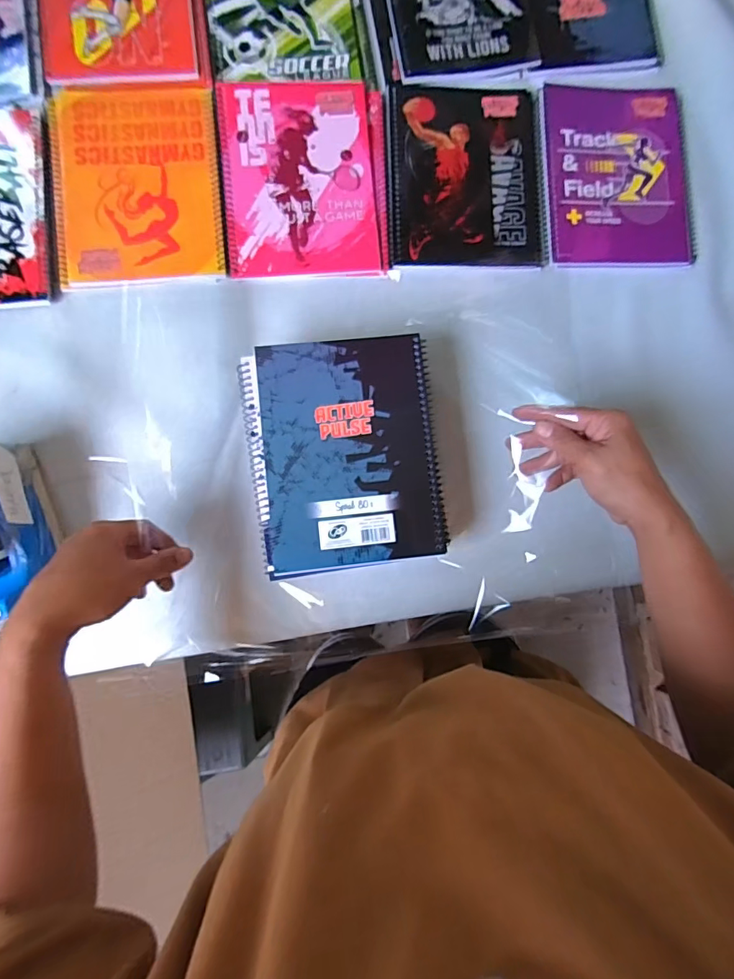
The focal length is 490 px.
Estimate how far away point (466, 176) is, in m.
0.497
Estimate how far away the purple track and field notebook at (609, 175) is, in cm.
51.1
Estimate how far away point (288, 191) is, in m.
0.483
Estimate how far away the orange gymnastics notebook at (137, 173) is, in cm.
47.7
